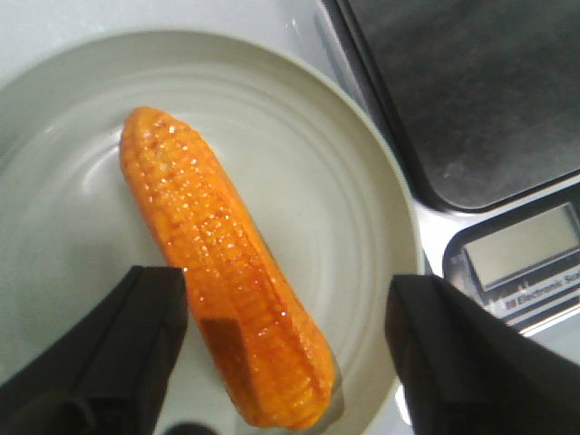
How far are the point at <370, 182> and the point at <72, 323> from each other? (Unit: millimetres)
Looks like 138 mm.

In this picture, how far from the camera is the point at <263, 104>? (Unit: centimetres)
It's 20.8 cm away.

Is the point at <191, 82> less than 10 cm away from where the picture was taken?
no

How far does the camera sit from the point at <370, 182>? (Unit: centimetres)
It's roughly 19.8 cm from the lens.

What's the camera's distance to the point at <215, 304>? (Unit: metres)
Approximately 0.158 m.

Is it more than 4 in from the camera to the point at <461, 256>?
yes

